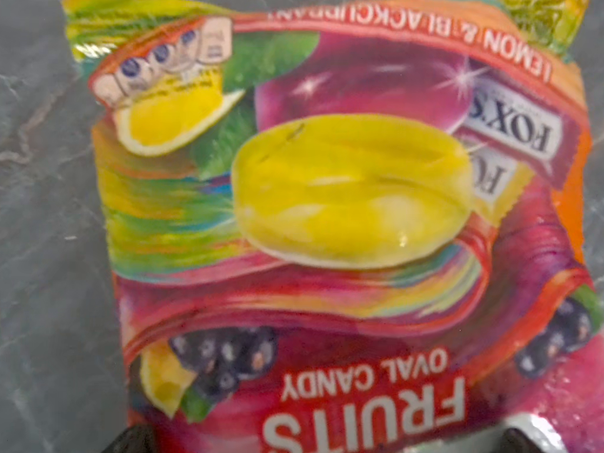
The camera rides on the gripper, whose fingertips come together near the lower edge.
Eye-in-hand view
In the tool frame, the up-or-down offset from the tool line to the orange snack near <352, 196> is 5 cm up.
